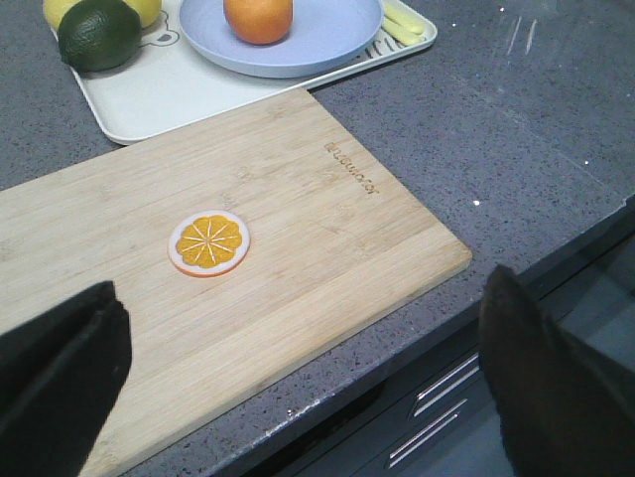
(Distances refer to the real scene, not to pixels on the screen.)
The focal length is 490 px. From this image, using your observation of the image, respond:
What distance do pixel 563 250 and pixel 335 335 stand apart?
0.640ft

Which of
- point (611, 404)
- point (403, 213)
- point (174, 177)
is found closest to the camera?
point (611, 404)

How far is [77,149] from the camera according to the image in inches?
17.08

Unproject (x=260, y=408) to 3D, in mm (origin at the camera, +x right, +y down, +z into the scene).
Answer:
(-34, 113, 288)

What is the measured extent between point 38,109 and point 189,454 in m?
0.363

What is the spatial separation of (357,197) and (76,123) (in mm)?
276

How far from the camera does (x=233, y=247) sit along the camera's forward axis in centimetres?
34.6

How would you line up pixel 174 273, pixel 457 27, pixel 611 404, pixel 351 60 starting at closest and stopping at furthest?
pixel 611 404, pixel 174 273, pixel 351 60, pixel 457 27

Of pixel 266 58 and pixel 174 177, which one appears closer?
pixel 174 177

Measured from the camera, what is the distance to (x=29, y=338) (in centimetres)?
7.3

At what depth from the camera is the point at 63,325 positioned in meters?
0.079

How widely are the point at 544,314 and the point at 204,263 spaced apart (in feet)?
0.914

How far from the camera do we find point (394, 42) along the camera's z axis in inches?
21.65

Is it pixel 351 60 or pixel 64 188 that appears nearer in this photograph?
pixel 64 188

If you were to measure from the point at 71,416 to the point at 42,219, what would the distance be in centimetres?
32.9

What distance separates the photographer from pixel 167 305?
12.57 inches

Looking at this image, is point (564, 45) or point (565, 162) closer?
point (565, 162)

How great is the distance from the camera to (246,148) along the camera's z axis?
0.418 metres

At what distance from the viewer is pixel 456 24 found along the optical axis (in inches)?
23.04

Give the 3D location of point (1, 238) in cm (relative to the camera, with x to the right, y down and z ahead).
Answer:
(-22.6, 1.6, 35.0)

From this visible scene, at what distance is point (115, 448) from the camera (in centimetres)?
26.5

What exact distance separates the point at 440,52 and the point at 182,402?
0.446 m

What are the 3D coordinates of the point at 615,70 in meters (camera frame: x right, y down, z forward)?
(0.315, -0.155, 0.520)
